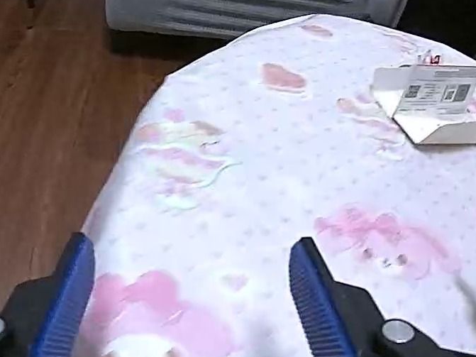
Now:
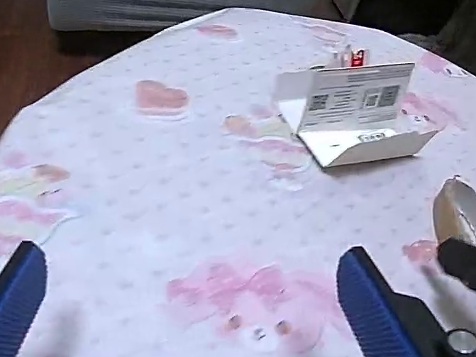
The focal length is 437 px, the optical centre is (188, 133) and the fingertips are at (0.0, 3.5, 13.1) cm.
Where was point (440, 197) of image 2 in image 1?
out of view
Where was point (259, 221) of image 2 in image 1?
[375, 179]
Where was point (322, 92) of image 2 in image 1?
[416, 83]
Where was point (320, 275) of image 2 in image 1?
[423, 223]
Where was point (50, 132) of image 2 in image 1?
[199, 96]
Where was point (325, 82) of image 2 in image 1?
[419, 75]
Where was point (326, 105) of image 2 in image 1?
[417, 95]
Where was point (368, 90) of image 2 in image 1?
[448, 86]
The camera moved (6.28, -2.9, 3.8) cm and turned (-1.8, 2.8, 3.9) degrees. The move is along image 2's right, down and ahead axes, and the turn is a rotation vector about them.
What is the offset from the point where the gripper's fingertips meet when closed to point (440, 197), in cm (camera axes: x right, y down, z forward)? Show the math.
Match in image 1: out of view, so can't triangulate
Estimated depth ≈ 21.2 cm
Right of the camera ≈ 14.0 cm
Down from the camera ≈ 3.5 cm
Offset = (right, down, depth) − fingertips = (14.0, 3.5, 21.2) − (0.0, 3.5, 13.1) = (14.0, 0.0, 8.1) cm
If I closed now, would that point be between the fingertips? no
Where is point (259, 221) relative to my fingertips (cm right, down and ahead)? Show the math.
Match in image 1: (375, 179)
Lens distortion: too large to triangulate
Estimated depth ≈ 19.9 cm
Right of the camera = (x − centre x) × depth ÷ focal length = (259 − 188) × 19.9 ÷ 437 = 3.2 cm
Down from the camera = (y − centre y) × depth ÷ focal length = (221 − 133) × 19.9 ÷ 437 = 4.0 cm
Offset = (right, down, depth) − fingertips = (3.2, 4.0, 19.9) − (0.0, 3.5, 13.1) = (3.2, 0.5, 6.8) cm
If I closed now, would that point be between the fingertips? no
